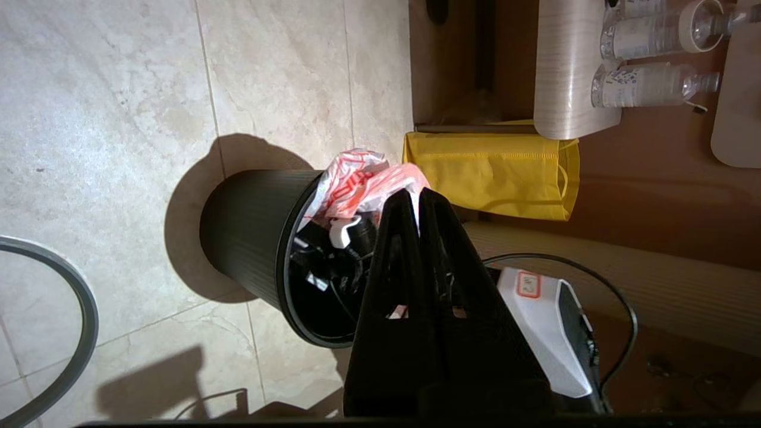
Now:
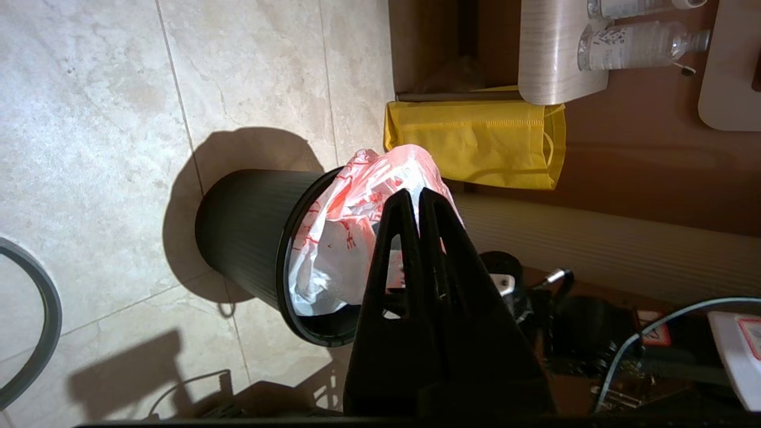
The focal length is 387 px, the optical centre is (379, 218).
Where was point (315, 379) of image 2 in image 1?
[328, 402]
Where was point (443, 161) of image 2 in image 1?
[458, 190]
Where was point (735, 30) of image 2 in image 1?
[745, 71]
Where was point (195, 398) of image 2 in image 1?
[212, 415]
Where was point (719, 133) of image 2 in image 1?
[732, 169]
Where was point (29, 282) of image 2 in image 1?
[71, 295]
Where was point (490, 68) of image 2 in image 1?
[506, 102]
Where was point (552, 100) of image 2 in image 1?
[566, 135]
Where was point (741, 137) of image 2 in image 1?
[755, 174]
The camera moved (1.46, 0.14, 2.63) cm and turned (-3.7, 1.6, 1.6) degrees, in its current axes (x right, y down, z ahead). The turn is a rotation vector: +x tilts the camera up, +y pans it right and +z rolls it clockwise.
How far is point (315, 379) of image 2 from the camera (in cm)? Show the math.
Match in image 1: (328, 402)
Lens distortion: small
Without the rotation = (328, 402) rotated by (3.7, -1.6, -1.6) degrees = (323, 374)
Parallax in x = 323 - 315 = 8 px, too small to triangulate
Depth by eye ≈ 90.2 cm
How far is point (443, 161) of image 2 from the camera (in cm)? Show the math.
Match in image 1: (458, 190)
Lens distortion: small
Without the rotation = (458, 190) rotated by (3.7, -1.6, -1.6) degrees = (446, 163)
Parallax in x = 446 - 443 = 3 px, too small to triangulate
Depth by eye ≈ 88.4 cm
